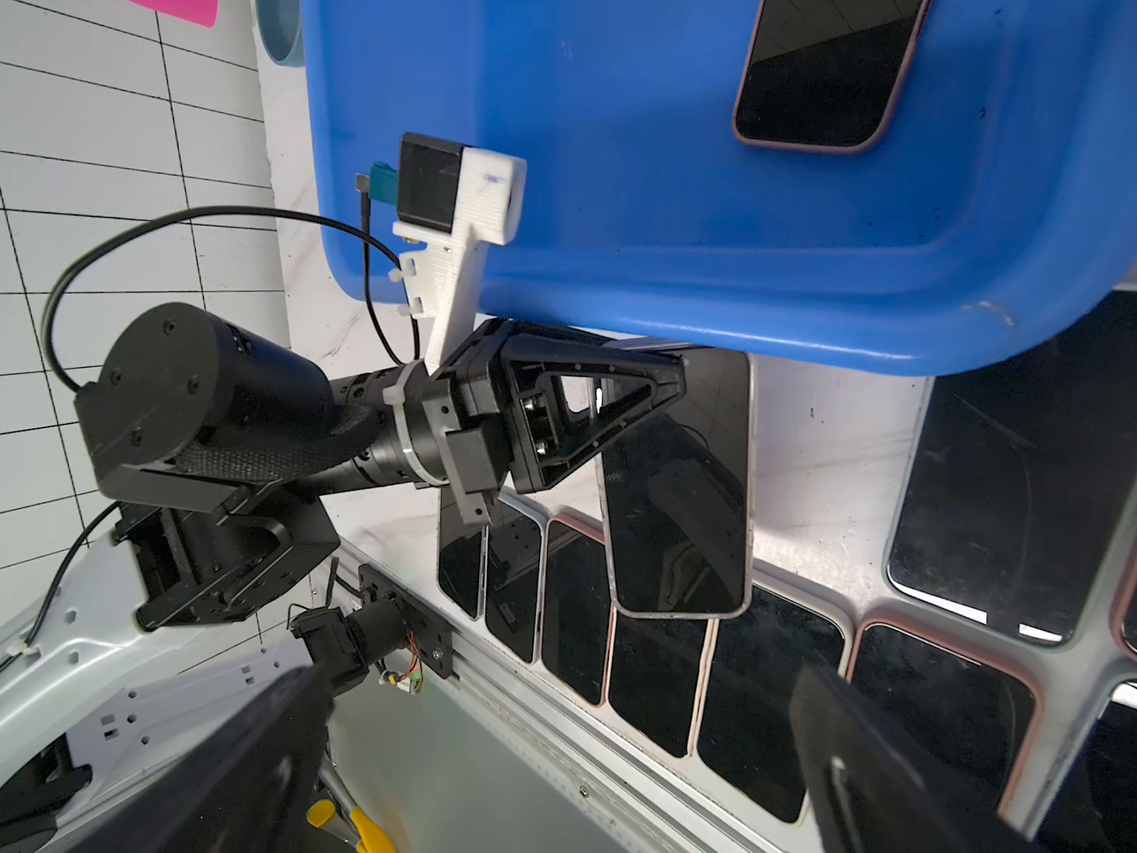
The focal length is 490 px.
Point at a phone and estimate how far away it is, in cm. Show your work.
Position in the image: (834, 31)
Edge pixels: (752, 39), (903, 78)
Apparent size = sqrt((903 - 752)^2 + (78 - 39)^2) = 156 px
Physical size: about 7.4 cm
Distance = focal length * physical size / apparent size = 490 * 7.4 / 156 = 23.2 cm
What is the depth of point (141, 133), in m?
0.610
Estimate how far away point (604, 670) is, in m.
0.402
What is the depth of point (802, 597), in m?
0.287
